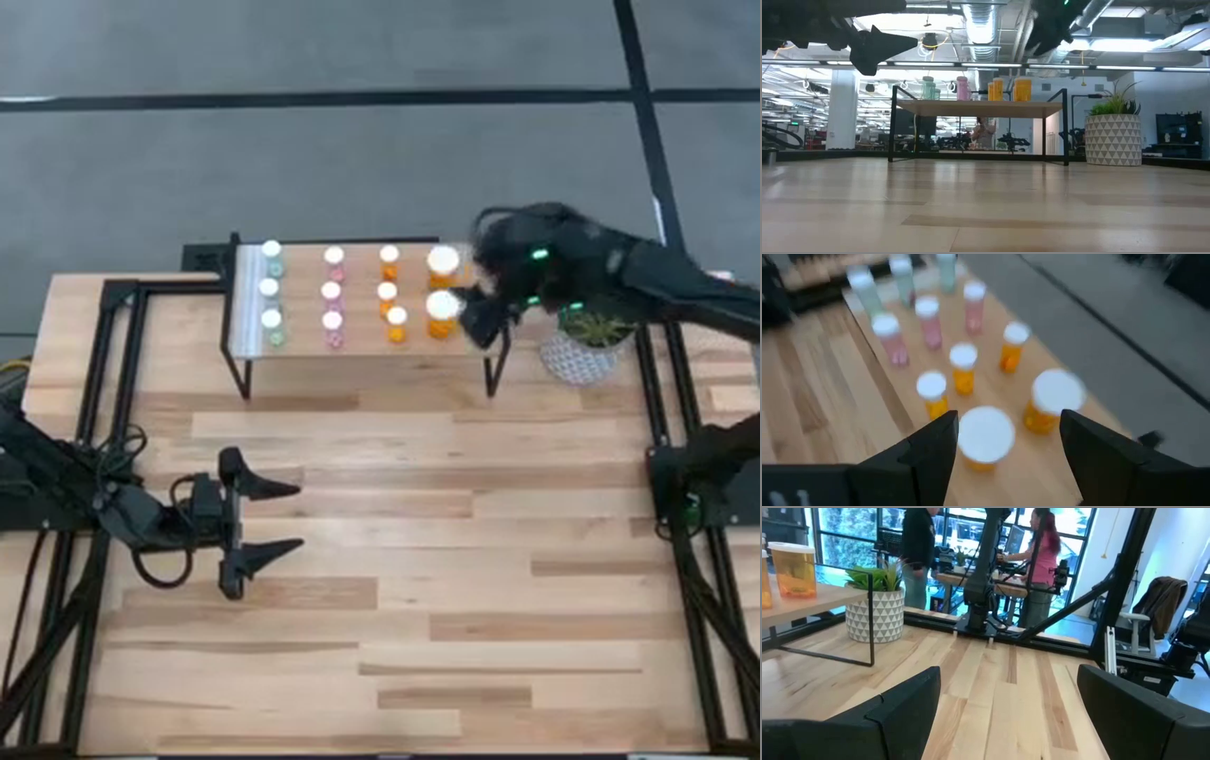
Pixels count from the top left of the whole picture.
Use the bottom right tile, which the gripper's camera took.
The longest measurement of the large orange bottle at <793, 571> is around 0.066 m.
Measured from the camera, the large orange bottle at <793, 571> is 0.285 m away.
